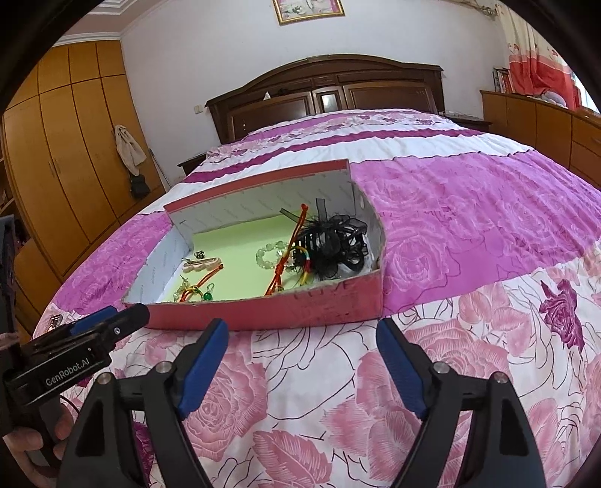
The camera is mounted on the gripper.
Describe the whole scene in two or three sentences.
A bedroom is seen from a gripper with two blue-padded fingers, facing a bed with a dark wooden headboard and pink, purple and white floral bedding. An open, shallow box on the bed holds a bundle of black cables, red cords and some small jewelry-like items. Wooden cabinets stand along both sides of the room, and a patterned curtain hangs at the right.
Between the spot at x=334, y=246 and the spot at pixel x=373, y=420, what's closest to the camera?
The spot at pixel x=373, y=420.
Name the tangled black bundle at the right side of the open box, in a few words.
A bundle of black cables
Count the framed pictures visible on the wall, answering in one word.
One
